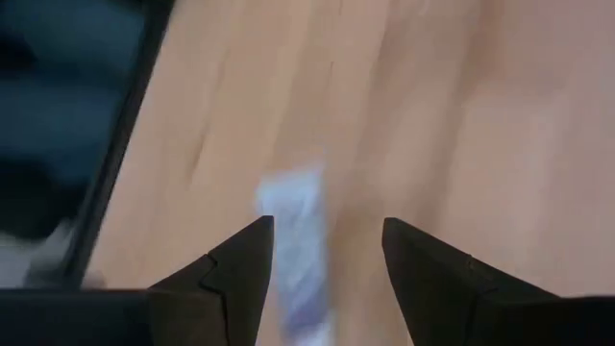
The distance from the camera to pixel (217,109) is 0.198 meters.
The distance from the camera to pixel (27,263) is 0.210 meters.
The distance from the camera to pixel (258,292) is 0.085 meters.
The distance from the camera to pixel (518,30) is 0.163 meters.
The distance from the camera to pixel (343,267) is 0.163 meters.
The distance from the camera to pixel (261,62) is 0.196 meters.
